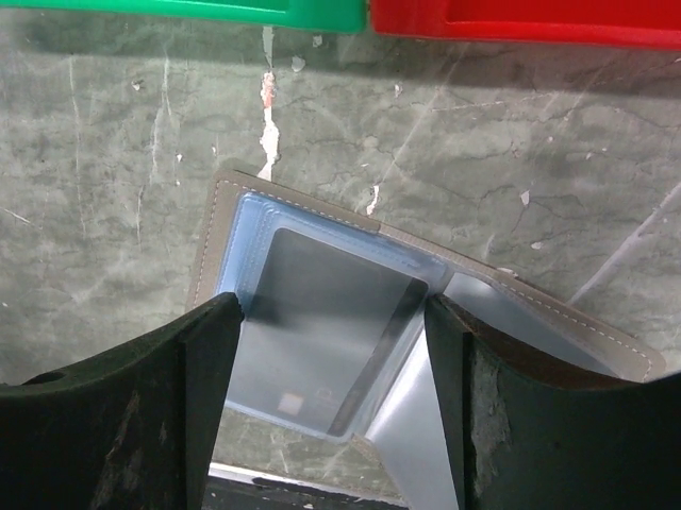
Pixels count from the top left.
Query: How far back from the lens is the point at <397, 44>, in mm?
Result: 118
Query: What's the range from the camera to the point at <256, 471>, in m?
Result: 0.218
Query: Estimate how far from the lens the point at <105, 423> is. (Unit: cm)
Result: 6.8
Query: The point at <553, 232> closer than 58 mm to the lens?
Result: no
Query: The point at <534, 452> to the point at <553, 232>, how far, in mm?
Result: 88
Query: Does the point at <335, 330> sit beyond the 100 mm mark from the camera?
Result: yes
